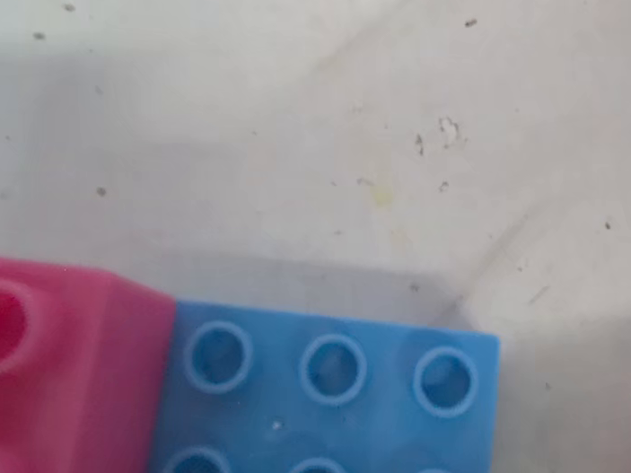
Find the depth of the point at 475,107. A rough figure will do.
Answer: 12 centimeters
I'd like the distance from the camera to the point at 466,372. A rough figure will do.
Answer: 8 centimeters
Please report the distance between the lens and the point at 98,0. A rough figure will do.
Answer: 14 centimeters
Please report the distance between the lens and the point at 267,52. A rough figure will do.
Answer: 13 centimeters
